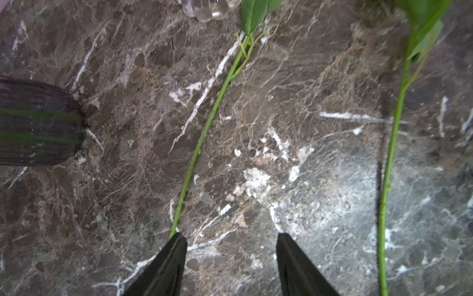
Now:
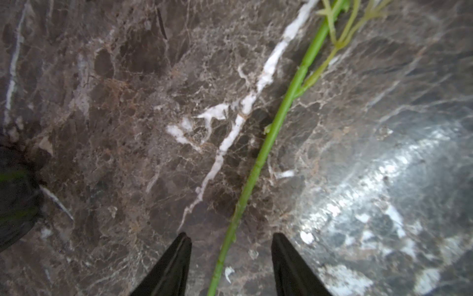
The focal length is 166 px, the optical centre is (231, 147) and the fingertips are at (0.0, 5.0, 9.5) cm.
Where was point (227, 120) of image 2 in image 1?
[200, 90]
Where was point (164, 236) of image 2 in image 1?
[160, 157]
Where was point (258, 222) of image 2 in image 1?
[213, 145]
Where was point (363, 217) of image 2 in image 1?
[263, 140]
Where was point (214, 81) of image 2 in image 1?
[195, 71]
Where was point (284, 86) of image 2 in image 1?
[226, 75]
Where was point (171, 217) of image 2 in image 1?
[166, 145]
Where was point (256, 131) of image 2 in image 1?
[214, 96]
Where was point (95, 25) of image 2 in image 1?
[139, 41]
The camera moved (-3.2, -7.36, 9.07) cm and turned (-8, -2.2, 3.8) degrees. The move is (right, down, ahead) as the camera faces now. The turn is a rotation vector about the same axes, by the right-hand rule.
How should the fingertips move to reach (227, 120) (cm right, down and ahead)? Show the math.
In image 1: (200, 90)
Lens distortion: small, but non-square pixels can throw off triangulation
Depth by eye ≈ 9.9 cm
Right of the camera = (x − centre x) × depth ÷ focal length = (227 − 231) × 9.9 ÷ 166 = -0.2 cm
Down from the camera = (y − centre y) × depth ÷ focal length = (120 − 147) × 9.9 ÷ 166 = -1.6 cm
From the fingertips = (right, down, depth) − fingertips = (-0.2, -1.6, 9.9) − (0.0, 5.0, 9.5) = (-0.2, -6.6, 0.4) cm
Between the fingers? no
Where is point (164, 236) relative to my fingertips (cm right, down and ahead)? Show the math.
In image 1: (160, 157)
Lens distortion: small
Without the rotation = (160, 157) rotated by (8, 2.2, -3.8) degrees = (168, 138)
Parallax in y = 138 − 236 = -98 px
Pixels from centre = 138 − 147 = -9 px
Depth = (focal length × move down − pixels from centre × move ahead) ÷ parallax = (166 × (-7.36) − (-9) × 9.07) ÷ (-98) = (-1221.76 − (-81.63)) ÷ (-98) = -1140.13 ÷ (-98) = 11.6 cm
Right of the camera ≈ -4.6 cm
Down from the camera ≈ 5.9 cm
From the fingertips = (right, down, depth) − fingertips = (-4.6, 5.9, 11.6) − (0.0, 5.0, 9.5) = (-4.6, 0.9, 2.1) cm
Between the fingers? maybe
